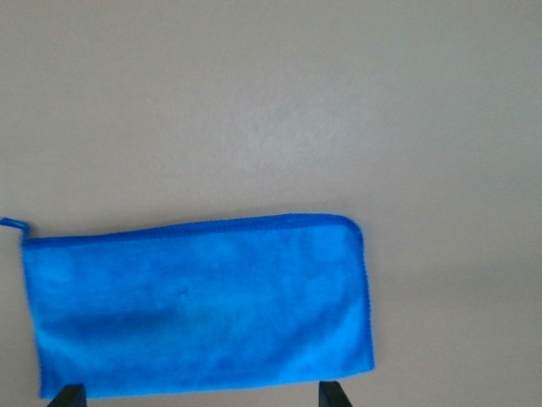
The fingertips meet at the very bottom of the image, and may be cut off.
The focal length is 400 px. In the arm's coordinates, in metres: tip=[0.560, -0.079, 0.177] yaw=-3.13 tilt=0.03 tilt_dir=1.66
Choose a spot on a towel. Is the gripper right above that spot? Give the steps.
Towel: at (201, 307)
Going straight down, the gripper lands at: (213, 286)
Offset right in the picture: about -0.011 m
Offset up in the picture: about -0.019 m
Picture right, in the arm's axes = (cos(yaw), sin(yaw)) = (cos(-3.13), sin(-3.13)) = (-1.000, -0.012)
Picture up, in the arm's axes = (-sin(yaw), cos(yaw)) = (0.012, -1.000)
Move = offset right * picture right + offset up * picture up = -0.011 * (-1.000, -0.012) + (-0.019) * (0.012, -1.000) = (0.011, 0.019) m
Target = tip + move = (0.560, -0.079) + (0.011, 0.019) = (0.571, -0.060) m
Length of the move = sqrt(0.011^2 + 0.019^2) = 0.022 m
Lined up (within 0.02 m)? 0.022 >= 0.02, so no
